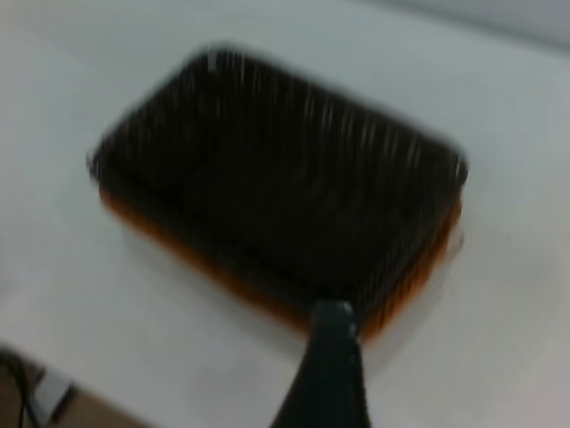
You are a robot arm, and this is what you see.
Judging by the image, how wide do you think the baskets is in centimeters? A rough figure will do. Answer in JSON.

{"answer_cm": 19}

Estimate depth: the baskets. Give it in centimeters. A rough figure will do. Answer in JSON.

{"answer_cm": 70}

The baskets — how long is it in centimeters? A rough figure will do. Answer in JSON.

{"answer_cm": 30}

